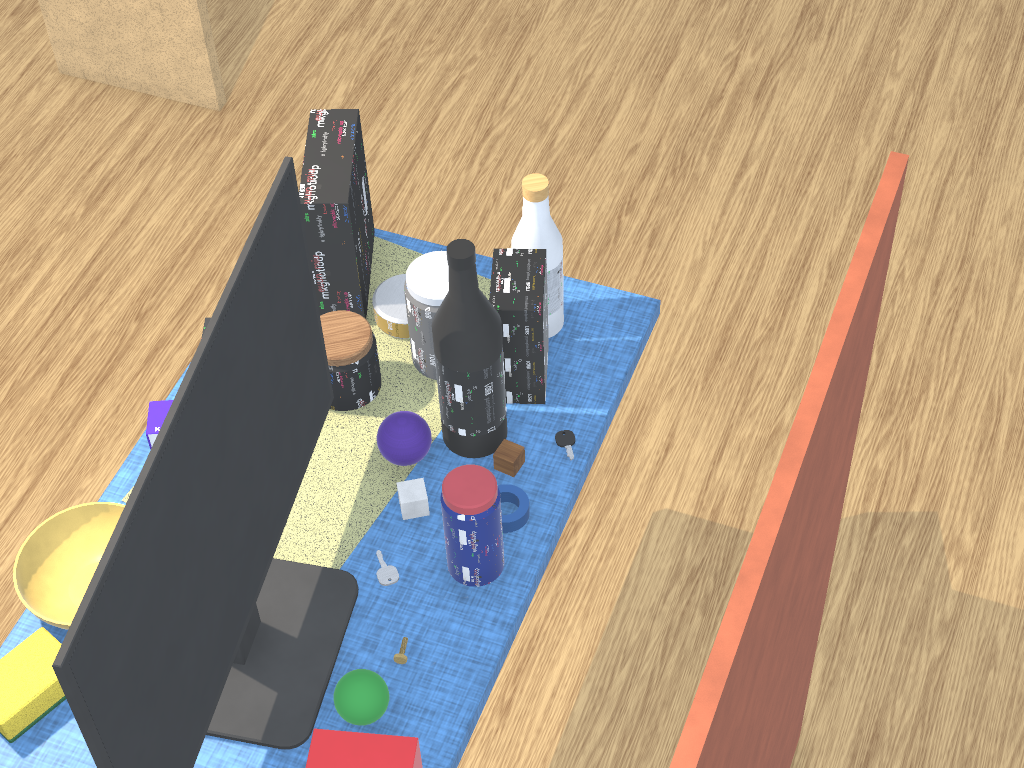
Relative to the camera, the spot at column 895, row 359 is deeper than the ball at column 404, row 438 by 1.38 metres.
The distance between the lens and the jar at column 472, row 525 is 1.78 metres.
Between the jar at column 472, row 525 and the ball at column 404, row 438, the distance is 0.20 metres.
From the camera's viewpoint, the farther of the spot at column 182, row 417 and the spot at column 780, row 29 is the spot at column 780, row 29.
